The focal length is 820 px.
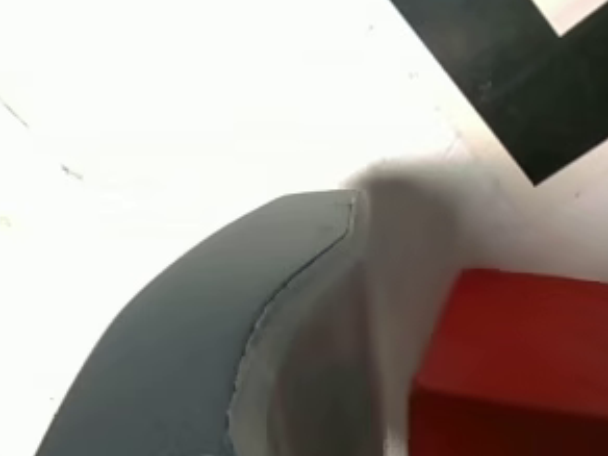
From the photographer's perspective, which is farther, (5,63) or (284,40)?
(5,63)

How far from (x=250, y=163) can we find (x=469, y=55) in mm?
47

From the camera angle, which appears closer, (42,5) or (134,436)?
(134,436)

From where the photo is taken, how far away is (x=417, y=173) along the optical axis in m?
0.147

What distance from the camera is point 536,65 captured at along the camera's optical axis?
0.131 m

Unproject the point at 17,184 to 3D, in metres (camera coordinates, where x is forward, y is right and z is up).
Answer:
(0.183, -0.062, 0.009)

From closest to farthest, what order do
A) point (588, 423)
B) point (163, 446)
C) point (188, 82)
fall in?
point (163, 446) < point (588, 423) < point (188, 82)

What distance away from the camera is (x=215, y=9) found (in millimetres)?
148

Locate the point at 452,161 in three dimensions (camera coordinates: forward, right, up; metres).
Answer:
(0.143, 0.026, 0.012)

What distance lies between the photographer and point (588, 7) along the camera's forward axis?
12.5cm

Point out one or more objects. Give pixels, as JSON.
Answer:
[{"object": "red cube", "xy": [552, 390]}]

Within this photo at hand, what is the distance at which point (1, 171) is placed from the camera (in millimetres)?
183

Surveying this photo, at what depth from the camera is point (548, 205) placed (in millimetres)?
140

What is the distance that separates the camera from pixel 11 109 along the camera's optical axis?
0.573 feet

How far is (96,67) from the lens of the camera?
16.3 centimetres

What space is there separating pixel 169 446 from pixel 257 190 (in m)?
0.088
